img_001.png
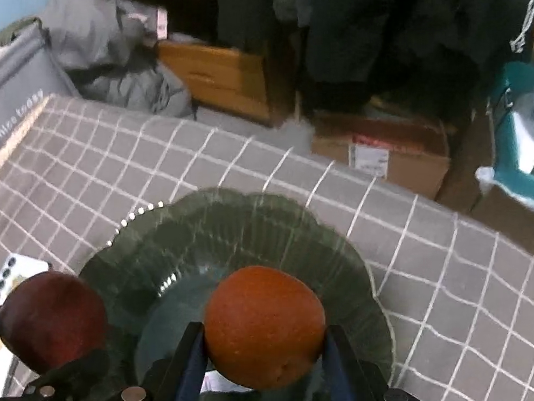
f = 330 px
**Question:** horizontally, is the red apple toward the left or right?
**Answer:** left

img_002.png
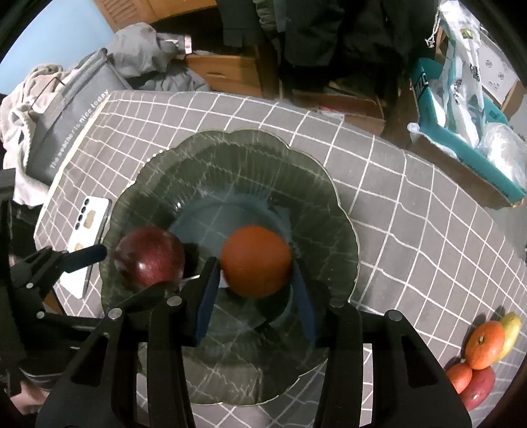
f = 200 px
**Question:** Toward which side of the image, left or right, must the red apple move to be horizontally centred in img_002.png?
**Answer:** right

